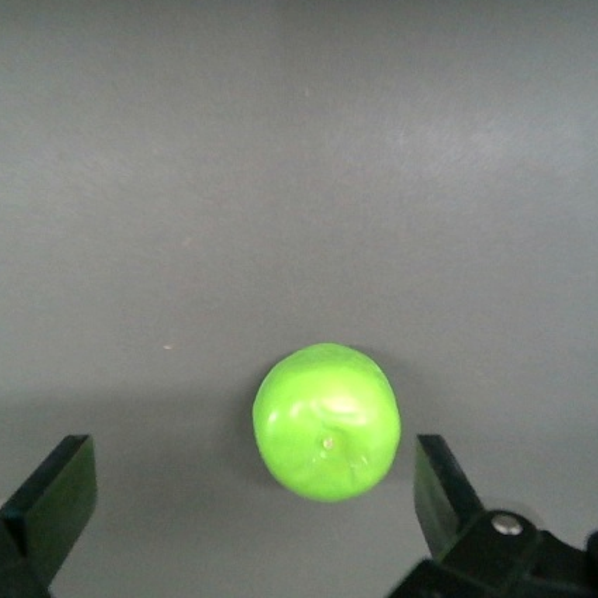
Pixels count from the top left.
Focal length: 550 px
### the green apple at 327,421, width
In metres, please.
0.071

